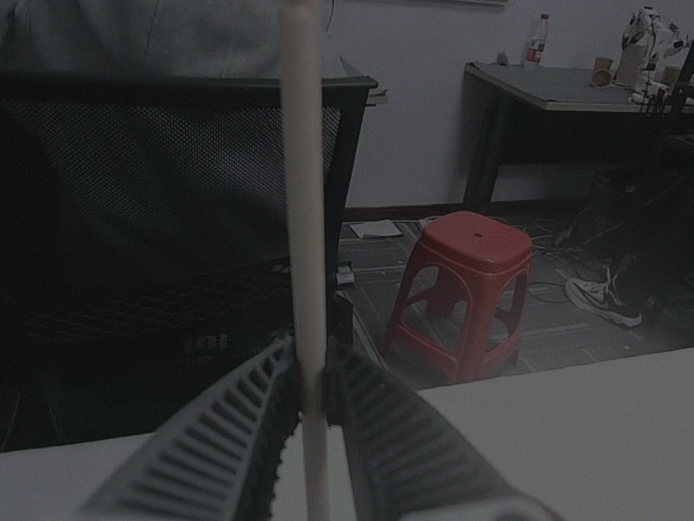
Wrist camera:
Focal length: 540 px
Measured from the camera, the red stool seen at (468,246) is 143 cm away.
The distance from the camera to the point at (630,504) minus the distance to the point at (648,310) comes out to -160 cm.
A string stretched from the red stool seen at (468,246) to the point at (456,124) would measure 111 cm.
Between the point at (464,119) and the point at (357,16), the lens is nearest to the point at (357,16).
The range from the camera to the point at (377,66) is 213 cm.
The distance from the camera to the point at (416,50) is 215 cm.
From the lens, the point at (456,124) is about 238 cm away.
